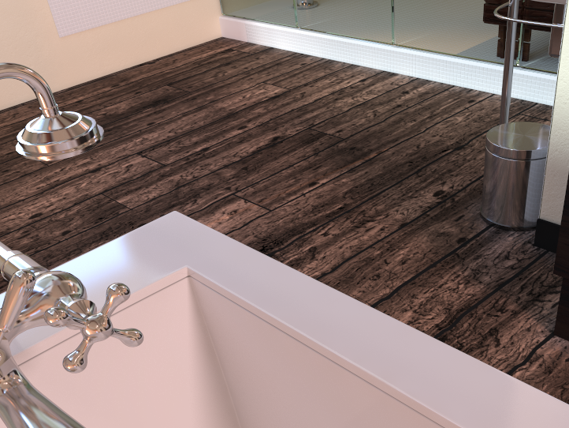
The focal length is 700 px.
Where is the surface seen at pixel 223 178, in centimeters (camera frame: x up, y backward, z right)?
(13, -269, -23)

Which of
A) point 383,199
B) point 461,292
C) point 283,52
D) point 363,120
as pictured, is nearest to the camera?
point 461,292

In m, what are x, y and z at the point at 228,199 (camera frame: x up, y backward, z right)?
(0.05, -2.53, -0.20)

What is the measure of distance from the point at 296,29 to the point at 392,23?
69 cm

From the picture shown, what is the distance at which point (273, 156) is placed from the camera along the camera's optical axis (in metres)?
2.82

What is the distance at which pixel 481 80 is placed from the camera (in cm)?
318

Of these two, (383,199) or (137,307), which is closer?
(137,307)

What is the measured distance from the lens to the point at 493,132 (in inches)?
83.6

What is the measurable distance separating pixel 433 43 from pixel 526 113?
63 centimetres

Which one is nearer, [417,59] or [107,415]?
[107,415]

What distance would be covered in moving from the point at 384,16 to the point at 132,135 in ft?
4.45

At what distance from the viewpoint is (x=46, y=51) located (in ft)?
12.3

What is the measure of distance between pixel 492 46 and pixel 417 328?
1753 mm

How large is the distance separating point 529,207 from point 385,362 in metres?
1.52

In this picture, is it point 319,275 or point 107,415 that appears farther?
point 319,275

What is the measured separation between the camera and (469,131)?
2838mm

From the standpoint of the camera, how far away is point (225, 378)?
1007mm

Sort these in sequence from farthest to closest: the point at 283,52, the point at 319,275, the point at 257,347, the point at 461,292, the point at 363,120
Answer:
the point at 283,52
the point at 363,120
the point at 319,275
the point at 461,292
the point at 257,347

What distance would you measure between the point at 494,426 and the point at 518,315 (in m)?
1.24

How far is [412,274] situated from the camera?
2.01 m

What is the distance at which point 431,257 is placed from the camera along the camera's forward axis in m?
2.08

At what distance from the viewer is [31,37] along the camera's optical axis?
3.66 m

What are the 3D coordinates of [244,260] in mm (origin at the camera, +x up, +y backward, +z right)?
(-62, -924, -53)
